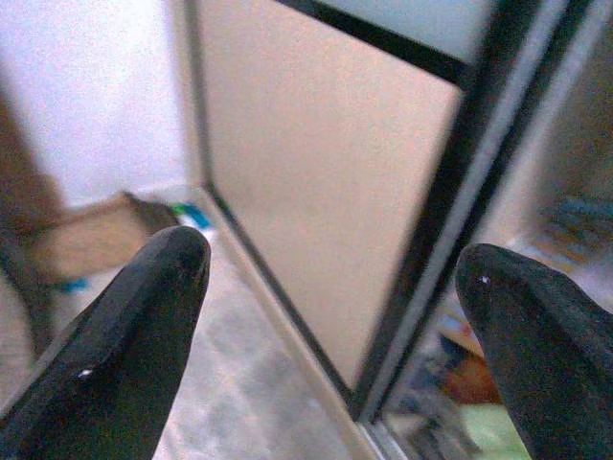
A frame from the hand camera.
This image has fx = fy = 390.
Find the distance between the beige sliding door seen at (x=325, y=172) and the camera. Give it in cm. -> 56.3 cm
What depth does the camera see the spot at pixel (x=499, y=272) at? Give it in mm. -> 82 mm
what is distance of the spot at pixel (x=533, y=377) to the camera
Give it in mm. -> 72 mm
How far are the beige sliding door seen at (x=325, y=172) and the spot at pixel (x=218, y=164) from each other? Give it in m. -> 0.489 m
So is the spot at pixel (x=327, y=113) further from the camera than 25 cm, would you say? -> yes
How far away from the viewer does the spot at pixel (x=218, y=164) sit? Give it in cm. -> 97.6 cm
